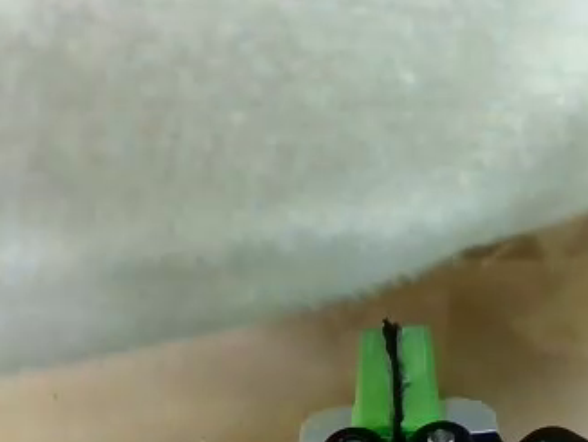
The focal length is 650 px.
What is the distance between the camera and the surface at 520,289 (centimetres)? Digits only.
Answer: 18.9
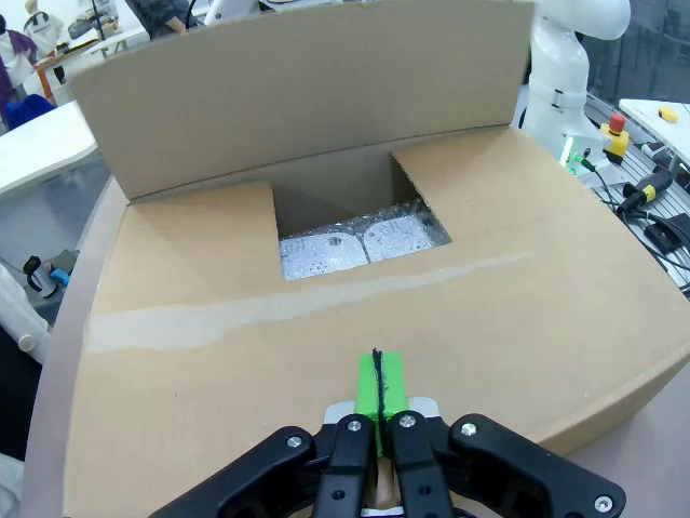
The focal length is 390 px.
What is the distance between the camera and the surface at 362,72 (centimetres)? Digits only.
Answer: 25.6
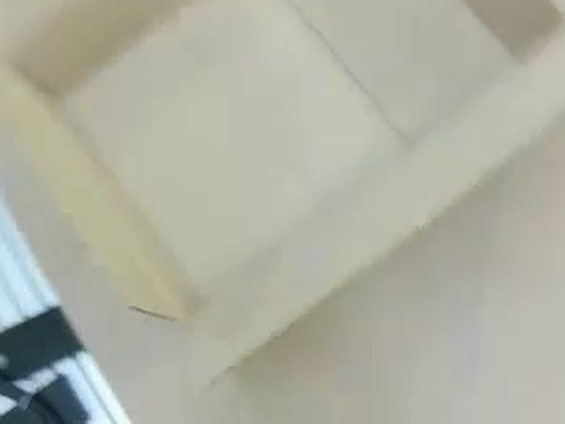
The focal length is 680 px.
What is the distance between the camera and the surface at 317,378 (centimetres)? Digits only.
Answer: 52.8
